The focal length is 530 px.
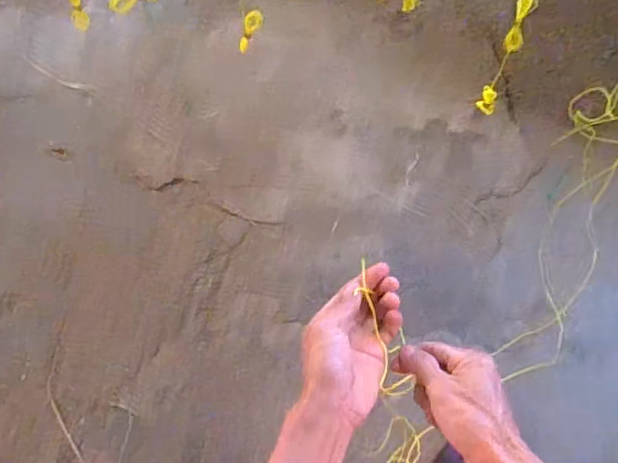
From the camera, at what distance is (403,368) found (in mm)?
426

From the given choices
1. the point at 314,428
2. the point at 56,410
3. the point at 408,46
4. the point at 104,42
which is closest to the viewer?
the point at 314,428

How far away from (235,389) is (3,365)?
1.915 feet

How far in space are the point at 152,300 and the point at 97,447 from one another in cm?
35.9

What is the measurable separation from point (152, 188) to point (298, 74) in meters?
0.496

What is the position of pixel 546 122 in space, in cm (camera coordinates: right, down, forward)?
(54.6, -25.1, 125.3)

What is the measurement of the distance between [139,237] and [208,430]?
513 mm

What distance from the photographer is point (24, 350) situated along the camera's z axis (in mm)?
1304

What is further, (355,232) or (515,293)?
(355,232)

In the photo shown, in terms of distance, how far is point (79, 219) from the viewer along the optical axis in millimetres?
1391

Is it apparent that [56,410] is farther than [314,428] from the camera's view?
Yes

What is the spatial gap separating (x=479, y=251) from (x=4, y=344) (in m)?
1.203

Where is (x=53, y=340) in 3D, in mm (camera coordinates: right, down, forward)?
(-638, 272, 1296)

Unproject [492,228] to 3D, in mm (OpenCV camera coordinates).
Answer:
(438, -6, 1289)

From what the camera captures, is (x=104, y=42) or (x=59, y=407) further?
(x=104, y=42)

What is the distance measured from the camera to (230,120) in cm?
146.4

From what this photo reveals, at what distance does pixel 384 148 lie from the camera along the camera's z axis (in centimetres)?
138.4

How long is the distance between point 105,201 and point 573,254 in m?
1.170

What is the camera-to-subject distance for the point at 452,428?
0.365 metres

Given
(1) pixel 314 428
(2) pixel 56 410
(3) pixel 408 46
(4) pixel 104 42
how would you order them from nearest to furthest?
(1) pixel 314 428 < (2) pixel 56 410 < (3) pixel 408 46 < (4) pixel 104 42

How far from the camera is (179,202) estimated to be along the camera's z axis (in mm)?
1361

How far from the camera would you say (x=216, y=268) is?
53.03 inches

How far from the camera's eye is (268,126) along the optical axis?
144.9 centimetres
